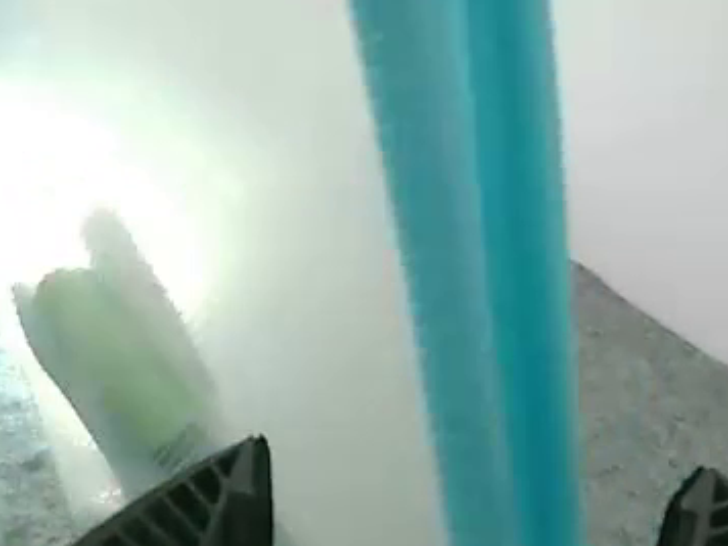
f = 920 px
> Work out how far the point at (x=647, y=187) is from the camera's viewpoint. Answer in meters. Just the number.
0.587
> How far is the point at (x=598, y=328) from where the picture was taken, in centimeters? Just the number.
56.1
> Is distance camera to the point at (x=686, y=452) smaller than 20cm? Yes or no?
No.
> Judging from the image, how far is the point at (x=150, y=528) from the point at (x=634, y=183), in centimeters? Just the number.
53.5
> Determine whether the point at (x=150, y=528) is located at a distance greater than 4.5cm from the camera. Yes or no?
Yes.
